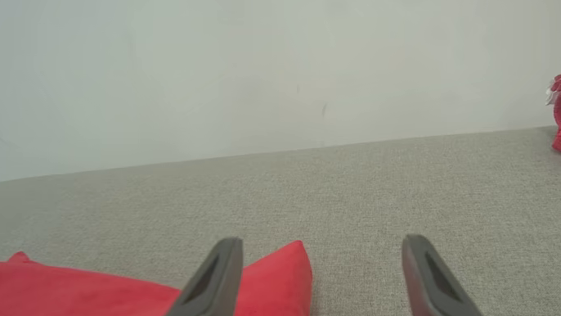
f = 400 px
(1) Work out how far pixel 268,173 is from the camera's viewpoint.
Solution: 0.416 m
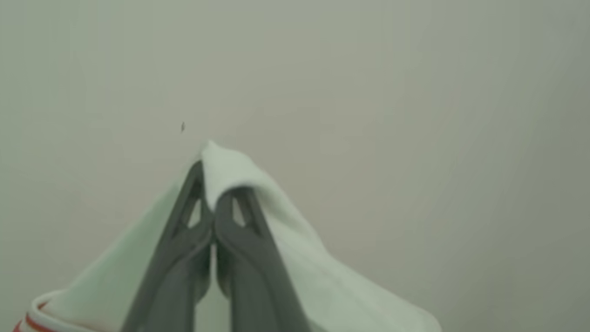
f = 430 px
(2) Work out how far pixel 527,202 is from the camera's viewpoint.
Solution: 0.731 m
